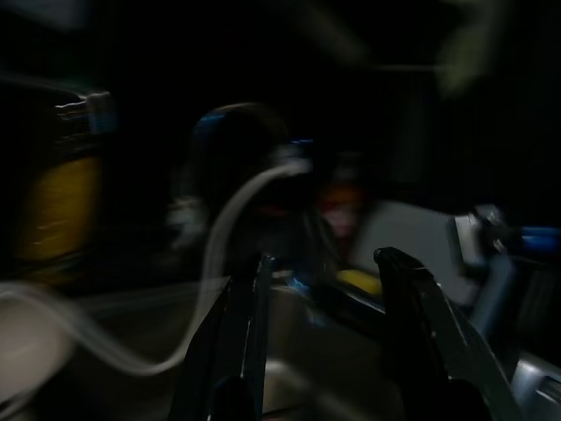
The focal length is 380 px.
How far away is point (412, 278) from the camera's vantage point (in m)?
0.09

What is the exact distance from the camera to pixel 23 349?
0.30 metres

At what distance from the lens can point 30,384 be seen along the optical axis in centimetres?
28.2

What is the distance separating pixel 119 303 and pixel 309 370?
0.37 meters

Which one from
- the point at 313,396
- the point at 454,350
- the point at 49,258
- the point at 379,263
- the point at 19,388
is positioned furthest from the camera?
the point at 313,396

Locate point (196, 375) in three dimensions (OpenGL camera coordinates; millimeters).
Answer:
(-15, -29, -68)

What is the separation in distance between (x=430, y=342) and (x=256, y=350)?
3.3 cm

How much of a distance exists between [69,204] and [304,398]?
0.51 meters

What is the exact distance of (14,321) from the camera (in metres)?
0.30

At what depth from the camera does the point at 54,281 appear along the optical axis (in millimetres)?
474

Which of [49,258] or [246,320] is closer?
[246,320]

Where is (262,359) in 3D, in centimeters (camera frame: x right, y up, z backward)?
(-0.3, -3.0, -7.6)

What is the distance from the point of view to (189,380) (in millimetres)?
68

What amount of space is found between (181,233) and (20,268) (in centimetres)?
21.3

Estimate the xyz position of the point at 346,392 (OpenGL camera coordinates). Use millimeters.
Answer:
(115, -317, -662)

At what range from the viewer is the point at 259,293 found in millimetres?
87

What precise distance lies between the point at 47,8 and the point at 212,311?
50.7 cm

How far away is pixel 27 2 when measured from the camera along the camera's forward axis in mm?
424

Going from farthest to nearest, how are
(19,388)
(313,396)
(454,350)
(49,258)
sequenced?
(313,396)
(49,258)
(19,388)
(454,350)

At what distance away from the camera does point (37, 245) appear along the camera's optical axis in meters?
0.46

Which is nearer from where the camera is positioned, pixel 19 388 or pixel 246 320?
pixel 246 320

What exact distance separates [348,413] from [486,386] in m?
0.68
